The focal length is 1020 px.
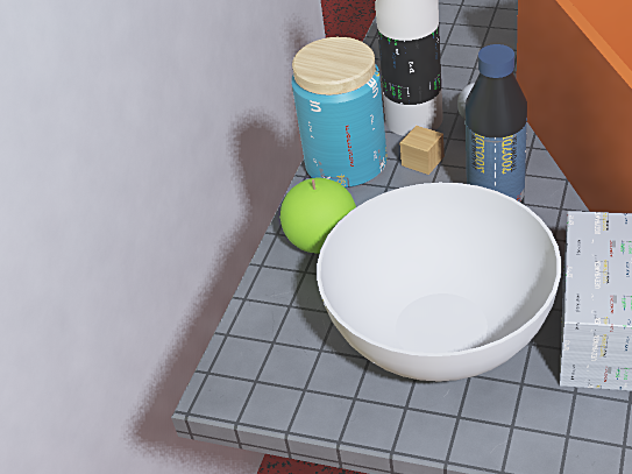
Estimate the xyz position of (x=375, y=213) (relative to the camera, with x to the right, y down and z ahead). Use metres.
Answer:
(0.050, -0.020, 0.859)

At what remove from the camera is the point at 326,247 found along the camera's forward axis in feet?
2.685

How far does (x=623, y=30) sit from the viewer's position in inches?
39.88

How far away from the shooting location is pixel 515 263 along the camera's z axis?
0.845m

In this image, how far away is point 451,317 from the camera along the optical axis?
84.9 cm

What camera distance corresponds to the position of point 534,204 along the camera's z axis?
3.093 feet

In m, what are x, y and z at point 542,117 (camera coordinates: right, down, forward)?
(0.222, -0.118, 0.985)

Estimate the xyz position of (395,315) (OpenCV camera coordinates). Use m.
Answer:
(0.067, 0.066, 0.857)

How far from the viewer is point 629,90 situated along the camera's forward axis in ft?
2.563

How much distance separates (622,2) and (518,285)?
0.340 meters

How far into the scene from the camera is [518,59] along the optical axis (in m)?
1.012

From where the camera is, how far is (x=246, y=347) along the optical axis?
0.858 m

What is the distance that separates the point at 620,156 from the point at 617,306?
150 mm

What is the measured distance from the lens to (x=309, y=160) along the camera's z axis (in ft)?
3.231
